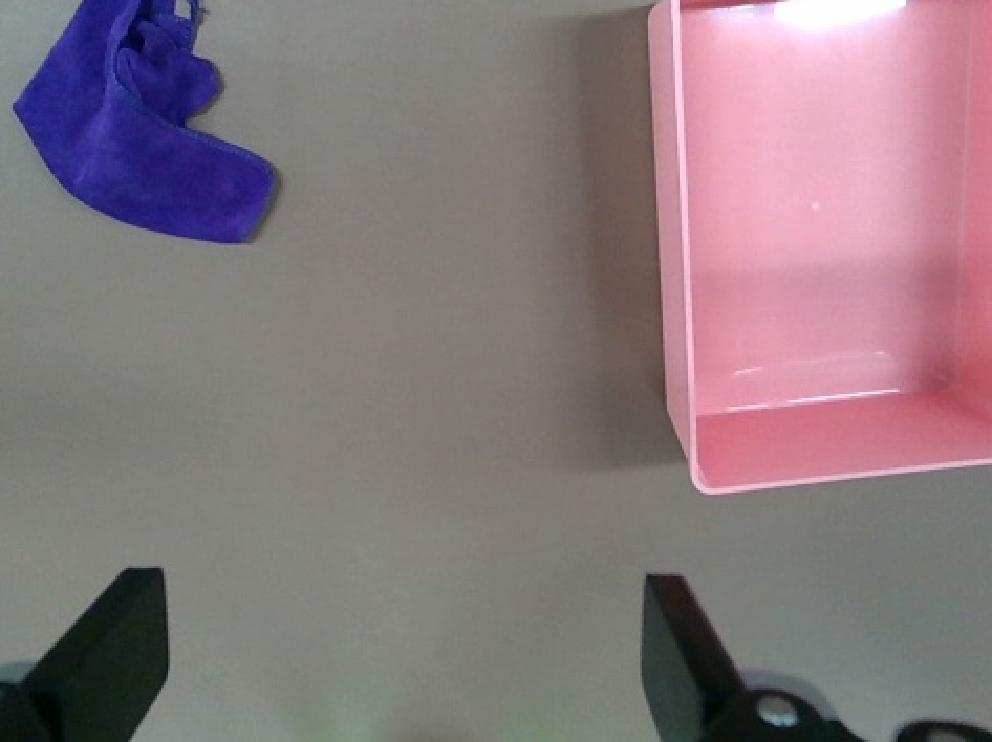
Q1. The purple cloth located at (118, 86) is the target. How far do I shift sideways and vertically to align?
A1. Left 0.206 m, then up 0.150 m.

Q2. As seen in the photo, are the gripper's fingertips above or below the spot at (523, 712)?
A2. Above.

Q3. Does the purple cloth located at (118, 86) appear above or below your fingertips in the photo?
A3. Above.

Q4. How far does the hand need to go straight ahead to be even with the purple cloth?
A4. 0.368 m.

